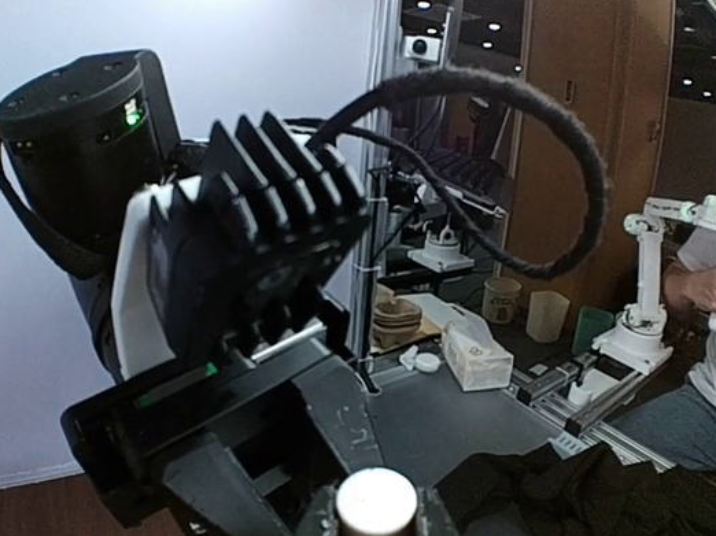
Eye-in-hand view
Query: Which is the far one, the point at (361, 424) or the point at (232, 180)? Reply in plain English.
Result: The point at (361, 424) is farther.
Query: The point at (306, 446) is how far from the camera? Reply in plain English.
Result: Roughly 13.2 cm.
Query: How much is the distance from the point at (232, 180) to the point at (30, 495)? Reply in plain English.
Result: ~67.4 cm
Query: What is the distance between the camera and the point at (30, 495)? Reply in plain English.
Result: Roughly 47.2 cm from the viewpoint.
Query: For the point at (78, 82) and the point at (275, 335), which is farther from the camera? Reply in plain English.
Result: I think the point at (78, 82).
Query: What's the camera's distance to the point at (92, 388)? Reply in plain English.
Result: 56.2 cm or so.
